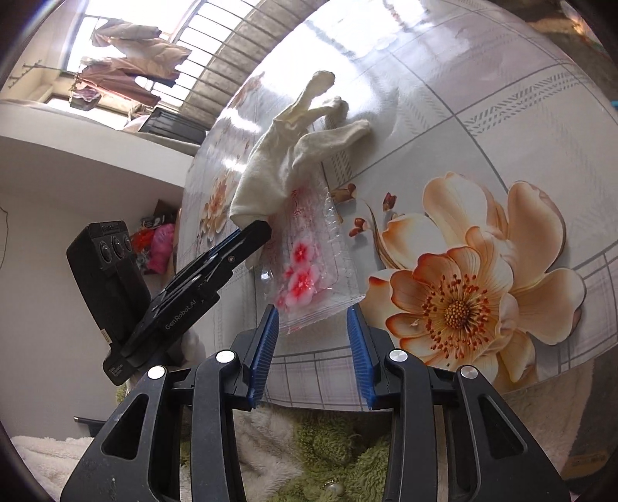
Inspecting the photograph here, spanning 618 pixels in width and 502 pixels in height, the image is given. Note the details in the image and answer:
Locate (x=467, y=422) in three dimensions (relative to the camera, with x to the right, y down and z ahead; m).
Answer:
(0.044, 0.049, 0.046)

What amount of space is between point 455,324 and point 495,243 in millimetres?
45

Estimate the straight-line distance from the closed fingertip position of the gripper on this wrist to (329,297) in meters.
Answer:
0.033

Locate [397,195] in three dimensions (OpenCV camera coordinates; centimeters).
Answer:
(5.1, -3.8, 14.1)

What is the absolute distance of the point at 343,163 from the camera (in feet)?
0.589

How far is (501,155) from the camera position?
94 mm

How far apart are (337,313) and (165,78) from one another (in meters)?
2.143

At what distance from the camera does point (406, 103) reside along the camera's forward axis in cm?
14.4

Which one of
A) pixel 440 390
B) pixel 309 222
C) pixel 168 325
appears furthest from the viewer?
pixel 309 222

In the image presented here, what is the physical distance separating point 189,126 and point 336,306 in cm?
195.3

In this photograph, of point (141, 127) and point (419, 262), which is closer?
point (419, 262)

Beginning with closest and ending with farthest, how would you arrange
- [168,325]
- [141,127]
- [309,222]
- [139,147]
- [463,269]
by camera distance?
[463,269] → [168,325] → [309,222] → [139,147] → [141,127]

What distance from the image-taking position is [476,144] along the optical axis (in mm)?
105

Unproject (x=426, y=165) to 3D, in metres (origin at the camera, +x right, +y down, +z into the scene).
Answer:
(0.068, -0.056, 0.129)

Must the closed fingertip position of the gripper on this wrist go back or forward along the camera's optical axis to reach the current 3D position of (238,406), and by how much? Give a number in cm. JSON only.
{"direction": "back", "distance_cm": 6.3}

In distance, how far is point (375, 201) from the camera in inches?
5.97

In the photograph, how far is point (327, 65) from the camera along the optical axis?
0.751 ft

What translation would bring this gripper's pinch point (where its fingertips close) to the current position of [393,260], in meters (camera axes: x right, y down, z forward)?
(0.044, -0.034, 0.005)

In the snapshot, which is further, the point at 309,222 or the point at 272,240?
the point at 272,240

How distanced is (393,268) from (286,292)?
0.094 meters

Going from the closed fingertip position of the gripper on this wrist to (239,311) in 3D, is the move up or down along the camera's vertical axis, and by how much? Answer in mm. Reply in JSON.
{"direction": "down", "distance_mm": 25}

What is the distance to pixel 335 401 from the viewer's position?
5.56 inches

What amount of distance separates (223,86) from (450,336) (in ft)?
8.788

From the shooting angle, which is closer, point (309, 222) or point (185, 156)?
point (309, 222)

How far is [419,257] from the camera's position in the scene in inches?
4.86

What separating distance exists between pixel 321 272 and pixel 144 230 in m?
1.467

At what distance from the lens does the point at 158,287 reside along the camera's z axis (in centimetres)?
129.1
